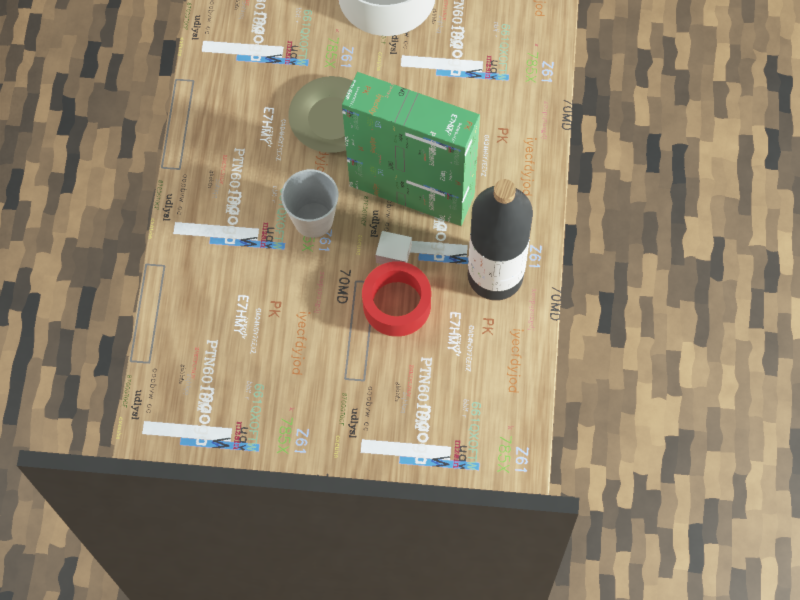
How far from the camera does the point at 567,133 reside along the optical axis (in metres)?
2.649

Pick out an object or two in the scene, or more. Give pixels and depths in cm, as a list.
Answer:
- block [393, 248]: 254.4 cm
- box [410, 148]: 240.7 cm

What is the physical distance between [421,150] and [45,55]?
1514mm

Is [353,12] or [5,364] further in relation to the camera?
[5,364]

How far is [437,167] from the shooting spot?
7.972ft

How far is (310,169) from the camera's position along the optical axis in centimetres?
252.9

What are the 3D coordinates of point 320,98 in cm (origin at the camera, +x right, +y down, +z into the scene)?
(-13.0, -33.0, 267.3)

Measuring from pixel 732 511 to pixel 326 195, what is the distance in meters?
1.170

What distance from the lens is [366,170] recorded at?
2539 millimetres

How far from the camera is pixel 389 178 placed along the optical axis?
253.2 cm

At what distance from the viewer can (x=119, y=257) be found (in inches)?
135.75

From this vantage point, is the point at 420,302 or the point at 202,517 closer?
the point at 202,517

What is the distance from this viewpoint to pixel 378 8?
263.8 cm

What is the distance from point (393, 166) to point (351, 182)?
5.31 inches

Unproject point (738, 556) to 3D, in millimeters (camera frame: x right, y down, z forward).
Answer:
(662, 502, 3196)

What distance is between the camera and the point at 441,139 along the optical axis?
2.341 metres

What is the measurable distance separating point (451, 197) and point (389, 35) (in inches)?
14.46

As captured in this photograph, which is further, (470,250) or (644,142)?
(644,142)
